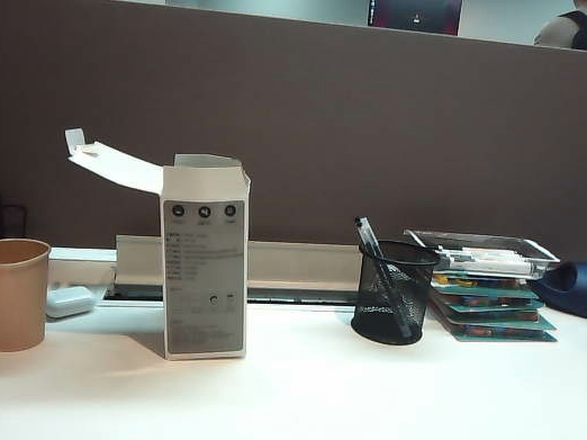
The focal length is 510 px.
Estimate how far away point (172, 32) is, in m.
0.632
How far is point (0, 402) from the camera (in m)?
0.420
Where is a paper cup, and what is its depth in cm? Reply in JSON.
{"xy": [8, 267], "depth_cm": 45.9}
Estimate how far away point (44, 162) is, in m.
0.672
